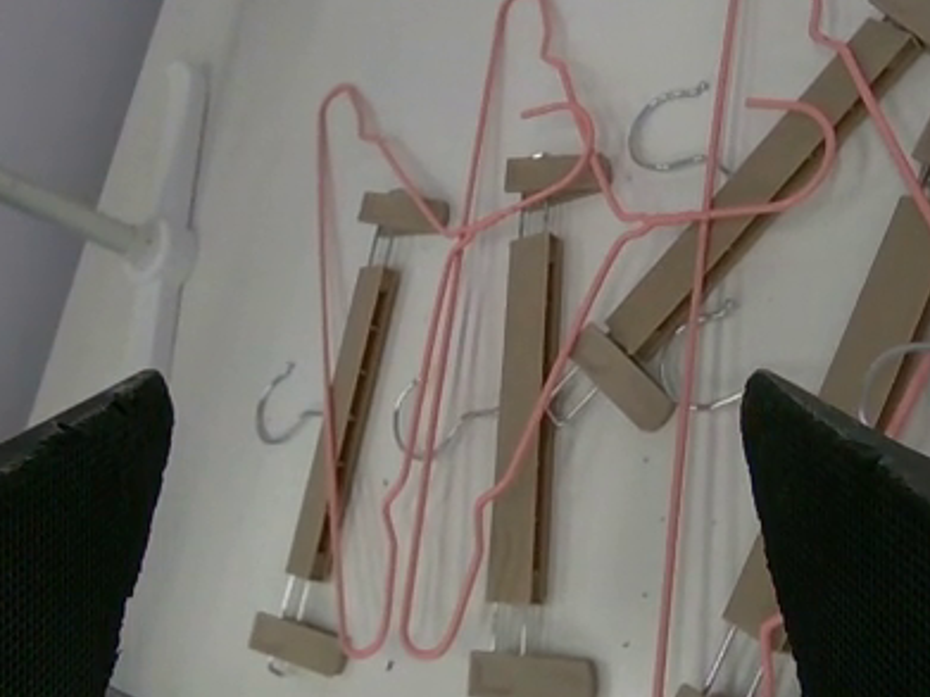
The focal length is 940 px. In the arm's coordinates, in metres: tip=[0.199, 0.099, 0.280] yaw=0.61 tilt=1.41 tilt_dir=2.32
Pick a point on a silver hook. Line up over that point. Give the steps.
Silver hook: pixel (700, 89)
Spot straight below the gripper: (922, 588)
Error right in the image ≈ -0.055 m
Error up in the image ≈ 0.252 m
Image right, in the arm's axes = (cos(yaw), sin(yaw)) = (cos(0.61), sin(0.61)) = (0.820, 0.573)
Image up, in the arm's axes = (-sin(yaw), cos(yaw)) = (-0.573, 0.820)
Move = error right * image right + error up * image up = -0.055 * (0.820, 0.573) + 0.252 * (-0.573, 0.820) = (-0.189, 0.175) m
New position = tip + move = (0.199, 0.099) + (-0.189, 0.175) = (0.010, 0.274) m
Distance to move = sqrt((-0.189)^2 + 0.175^2) = 0.258 m
Lined up already (within 0.02 m)? 0.258 >= 0.02, so no
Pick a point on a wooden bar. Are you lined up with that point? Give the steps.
Wooden bar: pixel (372, 303)
Spot straight below the gripper: (922, 588)
Error right in the image ≈ -0.274 m
Error up in the image ≈ 0.188 m
Image right, in the arm's axes = (cos(yaw), sin(yaw)) = (cos(0.61), sin(0.61)) = (0.820, 0.573)
Image up, in the arm's axes = (-sin(yaw), cos(yaw)) = (-0.573, 0.820)
Move = error right * image right + error up * image up = -0.274 * (0.820, 0.573) + 0.188 * (-0.573, 0.820) = (-0.332, -0.003) m
New position = tip + move = (0.199, 0.099) + (-0.332, -0.003) = (-0.133, 0.096) m
Distance to move = sqrt((-0.332)^2 + (-0.003)^2) = 0.332 m
Lined up (within 0.02 m)? 0.332 >= 0.02, so no
